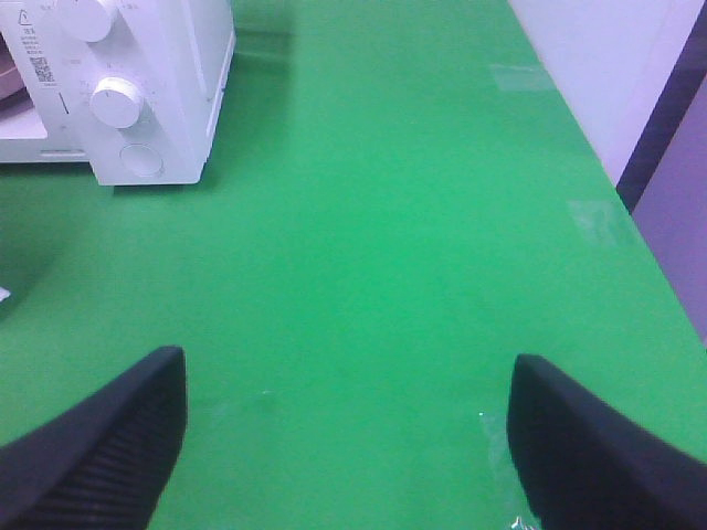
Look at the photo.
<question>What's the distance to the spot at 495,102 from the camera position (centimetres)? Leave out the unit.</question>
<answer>63.3</answer>
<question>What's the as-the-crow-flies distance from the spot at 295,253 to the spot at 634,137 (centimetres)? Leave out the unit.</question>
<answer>36.2</answer>
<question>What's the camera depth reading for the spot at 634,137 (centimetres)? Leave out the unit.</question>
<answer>56.0</answer>
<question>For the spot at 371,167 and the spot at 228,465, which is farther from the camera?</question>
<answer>spot at 371,167</answer>
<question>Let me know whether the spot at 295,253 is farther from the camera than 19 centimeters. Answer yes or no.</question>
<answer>yes</answer>
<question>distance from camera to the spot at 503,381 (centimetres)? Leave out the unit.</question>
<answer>39.6</answer>
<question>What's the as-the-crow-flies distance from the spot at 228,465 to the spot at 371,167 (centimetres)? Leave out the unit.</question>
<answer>31.0</answer>
